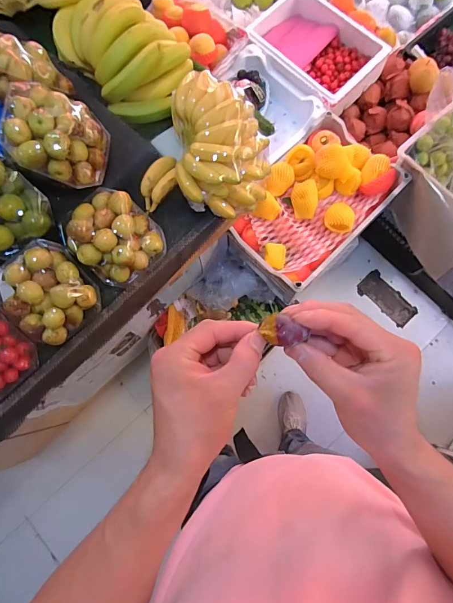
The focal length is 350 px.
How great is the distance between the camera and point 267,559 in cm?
28.7

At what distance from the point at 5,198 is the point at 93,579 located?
52.3 cm

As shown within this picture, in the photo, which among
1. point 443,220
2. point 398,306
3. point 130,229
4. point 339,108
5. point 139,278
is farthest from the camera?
point 398,306

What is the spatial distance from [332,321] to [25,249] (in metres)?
0.537

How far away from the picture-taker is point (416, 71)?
4.313ft

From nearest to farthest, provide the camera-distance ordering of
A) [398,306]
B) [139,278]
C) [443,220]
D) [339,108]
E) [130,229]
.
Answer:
[130,229], [139,278], [443,220], [339,108], [398,306]

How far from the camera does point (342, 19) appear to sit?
1.328 meters

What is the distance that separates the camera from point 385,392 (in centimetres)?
25.3

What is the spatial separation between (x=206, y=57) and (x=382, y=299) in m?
1.185

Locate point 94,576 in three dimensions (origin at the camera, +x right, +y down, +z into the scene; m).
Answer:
(-0.097, 0.202, 0.257)

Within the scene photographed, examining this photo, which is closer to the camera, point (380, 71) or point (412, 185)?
point (412, 185)

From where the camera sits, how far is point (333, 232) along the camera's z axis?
3.678 feet

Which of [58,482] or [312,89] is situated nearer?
[312,89]

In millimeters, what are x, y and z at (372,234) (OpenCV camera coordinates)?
(644, -295, 1566)

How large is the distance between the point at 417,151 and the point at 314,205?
0.374 metres

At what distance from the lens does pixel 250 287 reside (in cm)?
131.4

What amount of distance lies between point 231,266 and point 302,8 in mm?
1031

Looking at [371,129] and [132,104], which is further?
[371,129]

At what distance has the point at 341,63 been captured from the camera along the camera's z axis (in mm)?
1291

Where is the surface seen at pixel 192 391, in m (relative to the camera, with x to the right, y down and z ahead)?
(-0.024, 0.064, 0.249)

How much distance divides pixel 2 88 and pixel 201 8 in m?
0.952

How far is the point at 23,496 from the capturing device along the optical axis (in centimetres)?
153.6

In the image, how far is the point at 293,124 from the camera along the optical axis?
1320 millimetres
